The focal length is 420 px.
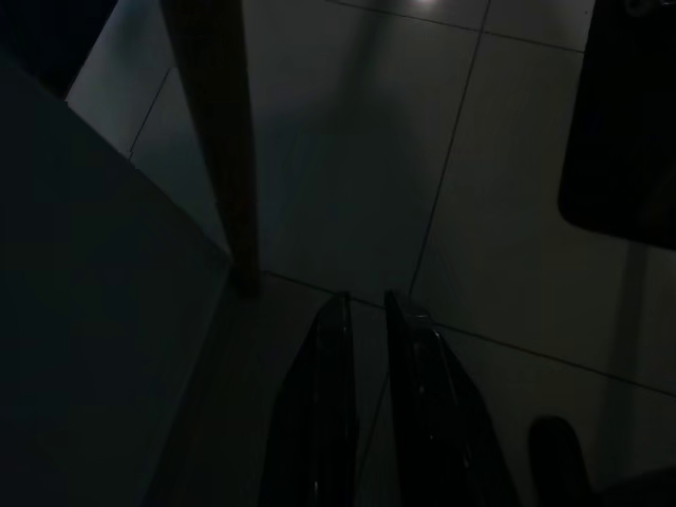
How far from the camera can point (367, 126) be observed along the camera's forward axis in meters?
0.795

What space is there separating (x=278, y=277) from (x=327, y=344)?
0.641 meters

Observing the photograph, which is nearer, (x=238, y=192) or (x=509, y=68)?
(x=238, y=192)

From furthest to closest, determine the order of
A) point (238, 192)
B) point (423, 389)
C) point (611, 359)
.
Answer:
1. point (611, 359)
2. point (238, 192)
3. point (423, 389)

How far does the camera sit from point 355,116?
2.631 ft

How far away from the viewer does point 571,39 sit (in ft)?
2.707

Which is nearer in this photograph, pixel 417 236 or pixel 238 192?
pixel 238 192

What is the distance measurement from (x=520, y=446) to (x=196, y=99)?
62.6 centimetres

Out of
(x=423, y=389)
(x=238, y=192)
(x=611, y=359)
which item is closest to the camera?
(x=423, y=389)

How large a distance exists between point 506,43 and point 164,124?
27.01 inches

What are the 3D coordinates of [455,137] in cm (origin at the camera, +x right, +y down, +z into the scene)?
(21.7, -21.6, 77.8)

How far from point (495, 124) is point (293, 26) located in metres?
0.448

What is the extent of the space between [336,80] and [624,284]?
0.625 meters

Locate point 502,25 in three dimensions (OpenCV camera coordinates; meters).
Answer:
(0.328, -0.458, 0.835)

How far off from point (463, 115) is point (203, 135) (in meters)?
0.590

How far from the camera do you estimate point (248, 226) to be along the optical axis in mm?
486

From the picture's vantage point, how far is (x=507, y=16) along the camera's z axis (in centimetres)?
83.7

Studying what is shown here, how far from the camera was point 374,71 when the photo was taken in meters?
0.823

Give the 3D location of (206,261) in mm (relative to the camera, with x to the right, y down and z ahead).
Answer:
(-178, 9, 570)

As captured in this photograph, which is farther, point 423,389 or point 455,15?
point 455,15

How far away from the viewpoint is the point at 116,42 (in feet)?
2.790

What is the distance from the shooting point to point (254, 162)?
0.402 meters

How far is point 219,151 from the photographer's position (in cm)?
35.6
